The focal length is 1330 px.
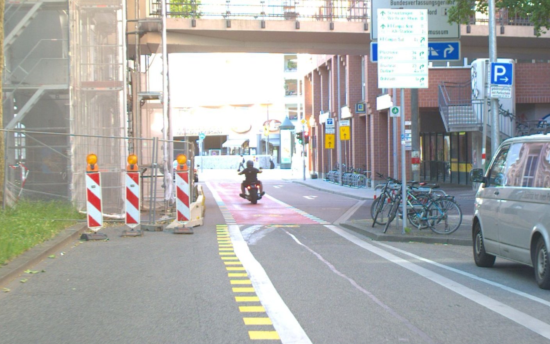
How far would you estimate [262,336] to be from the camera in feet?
37.9

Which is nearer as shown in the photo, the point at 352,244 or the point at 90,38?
the point at 352,244

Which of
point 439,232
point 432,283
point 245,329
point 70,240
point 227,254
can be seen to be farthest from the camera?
point 439,232

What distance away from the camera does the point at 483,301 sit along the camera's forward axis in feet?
47.7

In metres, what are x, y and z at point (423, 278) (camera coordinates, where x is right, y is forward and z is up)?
(1.93, 17.34, -1.38)

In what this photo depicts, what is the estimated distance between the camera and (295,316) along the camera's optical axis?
1297cm

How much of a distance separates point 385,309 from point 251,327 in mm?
1992

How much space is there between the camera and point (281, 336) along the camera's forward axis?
455 inches

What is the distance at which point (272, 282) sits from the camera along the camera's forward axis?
54.2 ft

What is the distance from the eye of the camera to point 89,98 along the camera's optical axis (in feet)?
102

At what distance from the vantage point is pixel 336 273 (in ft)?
59.1

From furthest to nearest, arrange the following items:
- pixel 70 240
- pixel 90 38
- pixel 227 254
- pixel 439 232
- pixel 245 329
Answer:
pixel 90 38 > pixel 439 232 > pixel 70 240 > pixel 227 254 > pixel 245 329

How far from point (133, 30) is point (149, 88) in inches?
178

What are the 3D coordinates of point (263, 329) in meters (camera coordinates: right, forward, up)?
(-0.10, 12.09, -1.42)

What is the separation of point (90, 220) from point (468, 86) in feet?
98.7

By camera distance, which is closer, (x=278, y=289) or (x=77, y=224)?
(x=278, y=289)

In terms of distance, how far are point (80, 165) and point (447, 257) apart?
60.0ft

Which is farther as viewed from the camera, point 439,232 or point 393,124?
point 393,124

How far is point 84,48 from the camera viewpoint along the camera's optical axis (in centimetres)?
3097

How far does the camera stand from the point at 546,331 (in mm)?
12011

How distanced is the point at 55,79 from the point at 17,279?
2185cm

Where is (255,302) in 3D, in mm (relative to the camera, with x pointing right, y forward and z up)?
(-214, 14320, -1397)

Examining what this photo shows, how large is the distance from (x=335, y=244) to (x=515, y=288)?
326 inches
